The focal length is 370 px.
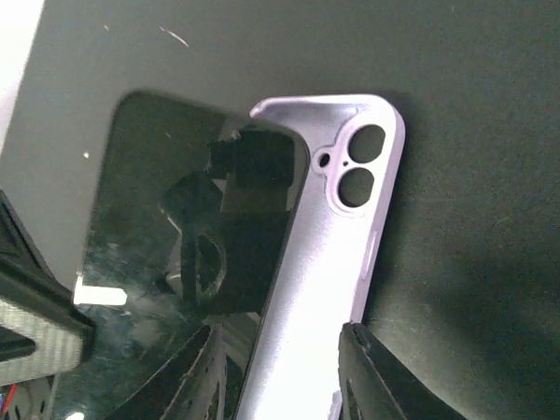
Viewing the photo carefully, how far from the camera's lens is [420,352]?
12.1 centimetres

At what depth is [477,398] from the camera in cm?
11.0

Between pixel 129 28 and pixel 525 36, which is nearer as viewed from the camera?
pixel 525 36

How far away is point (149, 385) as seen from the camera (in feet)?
0.201

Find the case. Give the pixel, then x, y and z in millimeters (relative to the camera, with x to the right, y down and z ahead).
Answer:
[344,253], at (25, 17, 143)

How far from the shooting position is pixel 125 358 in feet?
0.440

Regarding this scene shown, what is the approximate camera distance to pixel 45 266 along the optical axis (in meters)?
0.330

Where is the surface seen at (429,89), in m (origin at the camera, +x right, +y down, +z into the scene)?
(0.054, -0.043, 0.133)

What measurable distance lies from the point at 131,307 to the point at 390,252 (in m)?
0.097

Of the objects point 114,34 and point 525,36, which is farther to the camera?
point 114,34

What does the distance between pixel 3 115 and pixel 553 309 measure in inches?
25.31

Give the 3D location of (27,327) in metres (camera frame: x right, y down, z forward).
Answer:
(-0.087, 0.040, 0.122)

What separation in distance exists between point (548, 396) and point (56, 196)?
371 mm

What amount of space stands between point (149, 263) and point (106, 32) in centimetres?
27.3

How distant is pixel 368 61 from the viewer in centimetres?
15.0

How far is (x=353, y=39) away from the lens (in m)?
0.156

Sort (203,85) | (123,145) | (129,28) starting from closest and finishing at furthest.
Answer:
(123,145) → (203,85) → (129,28)

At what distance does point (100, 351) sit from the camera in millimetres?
133
